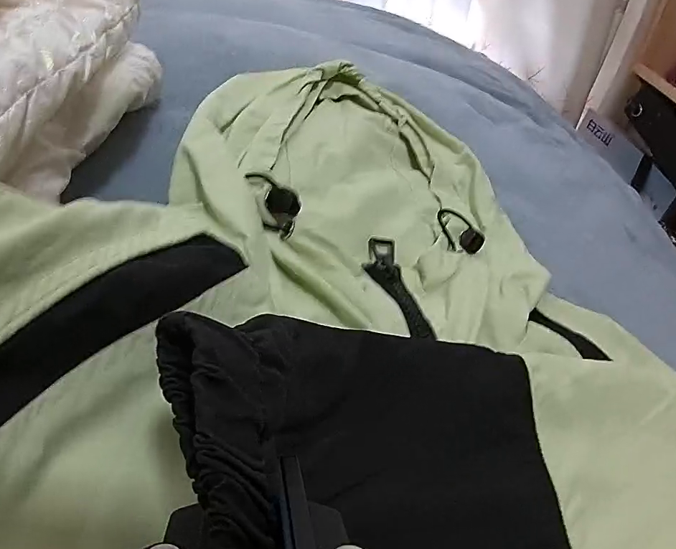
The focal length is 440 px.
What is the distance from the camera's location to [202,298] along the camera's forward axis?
0.514ft

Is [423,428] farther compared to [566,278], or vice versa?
[566,278]

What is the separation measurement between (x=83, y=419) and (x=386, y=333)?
12.0 cm

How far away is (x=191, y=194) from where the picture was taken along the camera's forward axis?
7.63 inches

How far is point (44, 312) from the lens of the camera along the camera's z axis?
11.4cm

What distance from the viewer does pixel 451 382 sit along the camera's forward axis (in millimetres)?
175

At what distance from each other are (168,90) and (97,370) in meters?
0.274

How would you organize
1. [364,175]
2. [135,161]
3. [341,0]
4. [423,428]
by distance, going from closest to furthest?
[423,428] < [135,161] < [364,175] < [341,0]

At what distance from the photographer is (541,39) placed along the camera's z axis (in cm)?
95.2

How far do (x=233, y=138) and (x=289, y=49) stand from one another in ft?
0.952

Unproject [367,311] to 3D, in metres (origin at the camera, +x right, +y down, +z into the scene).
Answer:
(0.014, 0.017, 0.200)

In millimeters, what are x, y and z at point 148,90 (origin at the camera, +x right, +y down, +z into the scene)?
(-120, -132, 264)

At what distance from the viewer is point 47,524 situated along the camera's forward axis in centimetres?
9.4

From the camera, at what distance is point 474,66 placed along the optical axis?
759 mm

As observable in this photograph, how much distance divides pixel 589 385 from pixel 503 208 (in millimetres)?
177

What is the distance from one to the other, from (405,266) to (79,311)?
16.6 cm

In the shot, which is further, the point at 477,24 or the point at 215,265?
the point at 477,24

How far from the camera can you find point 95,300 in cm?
12.8

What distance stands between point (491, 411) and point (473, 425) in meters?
0.014

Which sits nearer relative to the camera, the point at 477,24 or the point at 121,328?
the point at 121,328

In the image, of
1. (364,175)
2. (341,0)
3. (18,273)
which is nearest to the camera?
(18,273)

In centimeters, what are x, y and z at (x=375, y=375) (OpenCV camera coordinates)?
(1.5, 3.8, 16.3)

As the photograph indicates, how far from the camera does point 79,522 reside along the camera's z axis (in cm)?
9.9
